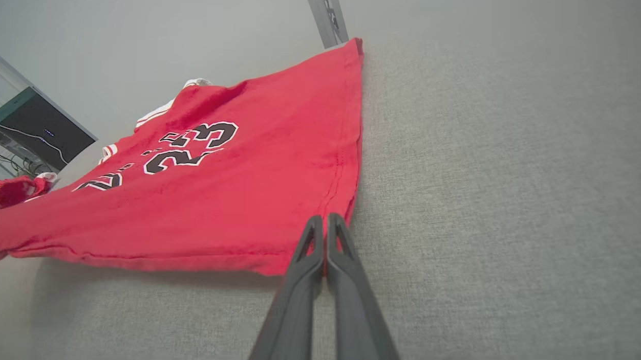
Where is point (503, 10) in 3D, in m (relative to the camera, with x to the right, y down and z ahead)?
(0.210, -0.195, 0.295)

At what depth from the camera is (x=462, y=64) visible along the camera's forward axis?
0.243 m

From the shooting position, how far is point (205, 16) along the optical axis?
0.667m

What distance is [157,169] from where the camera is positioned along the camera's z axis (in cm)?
25.9

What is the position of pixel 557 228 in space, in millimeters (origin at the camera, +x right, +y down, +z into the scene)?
(126, 26, 129)

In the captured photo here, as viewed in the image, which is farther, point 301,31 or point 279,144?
point 301,31

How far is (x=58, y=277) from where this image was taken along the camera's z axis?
0.259m

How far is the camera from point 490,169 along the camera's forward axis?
6.39 inches

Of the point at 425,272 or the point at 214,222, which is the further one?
the point at 214,222

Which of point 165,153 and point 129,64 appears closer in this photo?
point 165,153

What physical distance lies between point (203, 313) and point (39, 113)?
199.0 cm

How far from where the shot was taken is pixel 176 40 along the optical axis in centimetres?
71.7

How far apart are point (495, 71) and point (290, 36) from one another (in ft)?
1.937

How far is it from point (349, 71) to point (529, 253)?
228 millimetres

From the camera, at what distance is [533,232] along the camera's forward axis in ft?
0.433

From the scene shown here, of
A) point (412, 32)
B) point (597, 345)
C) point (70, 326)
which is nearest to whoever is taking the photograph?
point (597, 345)

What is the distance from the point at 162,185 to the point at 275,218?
130mm

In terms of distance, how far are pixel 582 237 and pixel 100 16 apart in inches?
40.47

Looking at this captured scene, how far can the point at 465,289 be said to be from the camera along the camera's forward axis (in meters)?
0.127

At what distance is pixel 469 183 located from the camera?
161 millimetres

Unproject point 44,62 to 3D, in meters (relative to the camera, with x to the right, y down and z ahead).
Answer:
(-0.876, -0.375, 0.786)

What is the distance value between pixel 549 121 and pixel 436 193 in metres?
0.094

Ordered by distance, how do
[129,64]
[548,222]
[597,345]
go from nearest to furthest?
[597,345]
[548,222]
[129,64]
